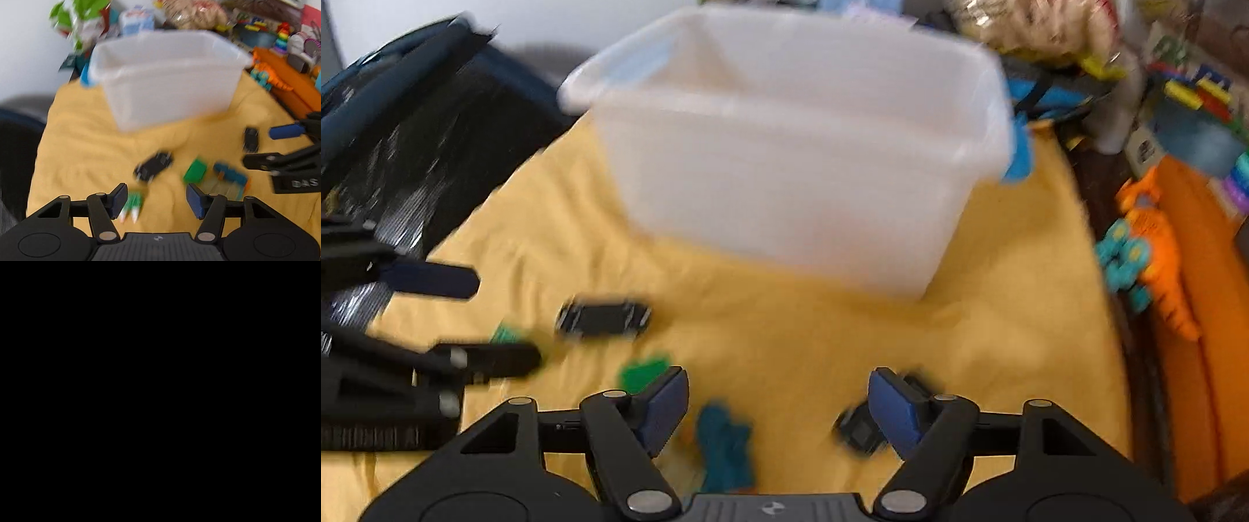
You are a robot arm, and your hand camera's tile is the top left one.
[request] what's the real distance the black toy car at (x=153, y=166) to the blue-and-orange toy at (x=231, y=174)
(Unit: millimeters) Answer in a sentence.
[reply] The actual distance between the black toy car at (x=153, y=166) and the blue-and-orange toy at (x=231, y=174) is close to 112 mm.
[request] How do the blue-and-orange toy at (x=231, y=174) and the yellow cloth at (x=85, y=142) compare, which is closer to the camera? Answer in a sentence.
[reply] The nearer to the camera, of the blue-and-orange toy at (x=231, y=174) and the yellow cloth at (x=85, y=142), is the blue-and-orange toy.
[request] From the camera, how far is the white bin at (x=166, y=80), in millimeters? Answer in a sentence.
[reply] Relative to the camera, the white bin at (x=166, y=80) sits at a depth of 228 mm.
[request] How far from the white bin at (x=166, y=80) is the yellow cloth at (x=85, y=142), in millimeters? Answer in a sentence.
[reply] The distance separating the yellow cloth at (x=85, y=142) and the white bin at (x=166, y=80) is roughly 181 mm.
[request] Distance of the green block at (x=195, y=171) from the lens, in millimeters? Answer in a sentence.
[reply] The z-distance from the camera to the green block at (x=195, y=171) is 213 mm.
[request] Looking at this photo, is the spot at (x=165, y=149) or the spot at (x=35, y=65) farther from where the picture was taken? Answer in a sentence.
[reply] In terms of distance to the camera, between the spot at (x=165, y=149) and the spot at (x=35, y=65) the larger belongs to the spot at (x=35, y=65).
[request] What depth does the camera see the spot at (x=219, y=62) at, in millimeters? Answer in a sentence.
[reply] The camera sees the spot at (x=219, y=62) at a depth of 219 mm.
